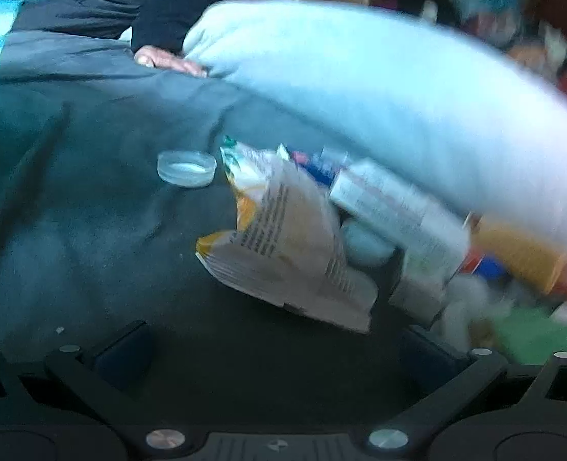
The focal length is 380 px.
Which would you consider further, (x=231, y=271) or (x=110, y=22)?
(x=110, y=22)

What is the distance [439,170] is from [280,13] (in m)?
0.380

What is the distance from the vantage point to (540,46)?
1301 millimetres

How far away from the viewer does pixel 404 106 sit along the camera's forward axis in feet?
1.477

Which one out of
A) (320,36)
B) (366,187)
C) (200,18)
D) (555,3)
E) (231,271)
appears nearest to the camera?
(231,271)

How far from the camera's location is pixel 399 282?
0.708 ft

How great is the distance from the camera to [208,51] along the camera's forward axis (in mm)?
632

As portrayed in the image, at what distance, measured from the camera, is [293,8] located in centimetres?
56.2

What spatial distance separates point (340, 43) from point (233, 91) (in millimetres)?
179

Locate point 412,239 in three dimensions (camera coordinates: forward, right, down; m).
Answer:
(0.242, 0.085, 0.006)

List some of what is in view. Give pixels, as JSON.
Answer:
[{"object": "clear lid", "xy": [187, 167]}]

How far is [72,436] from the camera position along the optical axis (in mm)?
50

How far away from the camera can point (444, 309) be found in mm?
210

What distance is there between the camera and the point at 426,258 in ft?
0.789

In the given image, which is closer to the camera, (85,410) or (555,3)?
(85,410)

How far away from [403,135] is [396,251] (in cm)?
25.5

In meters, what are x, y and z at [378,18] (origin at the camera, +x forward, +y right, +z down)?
(0.499, 0.144, -0.320)

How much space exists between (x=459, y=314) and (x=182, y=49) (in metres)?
0.676
